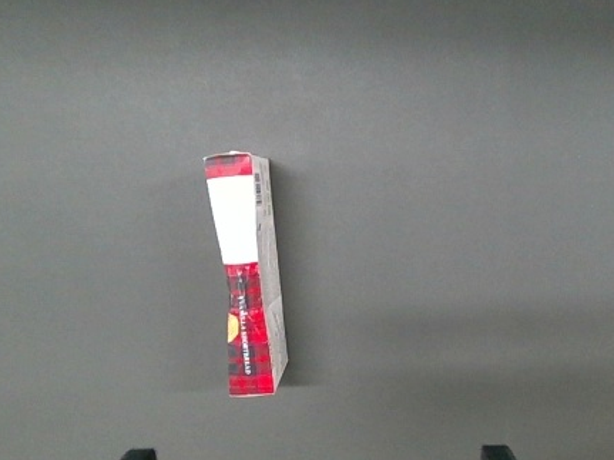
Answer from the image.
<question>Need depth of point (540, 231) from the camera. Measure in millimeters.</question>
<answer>512 millimeters.</answer>
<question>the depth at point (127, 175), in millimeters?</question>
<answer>541 millimeters.</answer>
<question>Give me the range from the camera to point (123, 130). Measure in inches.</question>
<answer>21.2 inches.</answer>
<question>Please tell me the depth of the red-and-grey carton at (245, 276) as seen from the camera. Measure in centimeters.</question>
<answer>49.0 centimeters.</answer>
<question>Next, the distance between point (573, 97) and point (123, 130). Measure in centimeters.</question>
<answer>41.7 centimeters.</answer>
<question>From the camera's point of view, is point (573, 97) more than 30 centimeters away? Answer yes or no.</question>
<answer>Yes.</answer>
